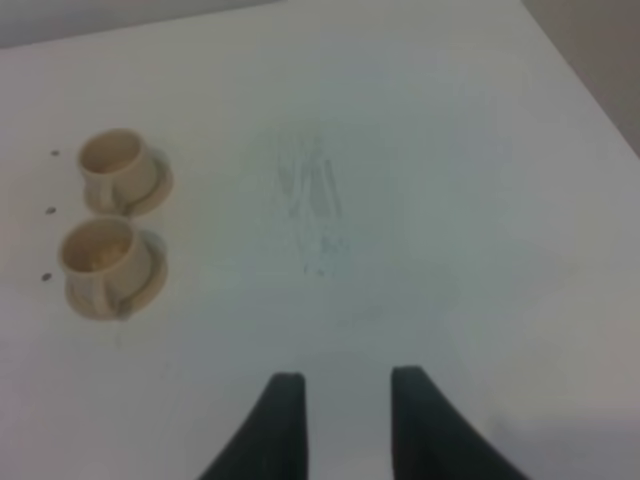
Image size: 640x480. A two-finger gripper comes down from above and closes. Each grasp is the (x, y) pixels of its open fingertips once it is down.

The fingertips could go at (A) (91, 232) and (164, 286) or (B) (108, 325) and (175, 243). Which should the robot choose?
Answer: A

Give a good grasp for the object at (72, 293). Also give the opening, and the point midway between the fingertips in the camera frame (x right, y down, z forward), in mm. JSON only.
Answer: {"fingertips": [[57, 292], [160, 239]], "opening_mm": 78, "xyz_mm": [-152, 18, 439]}

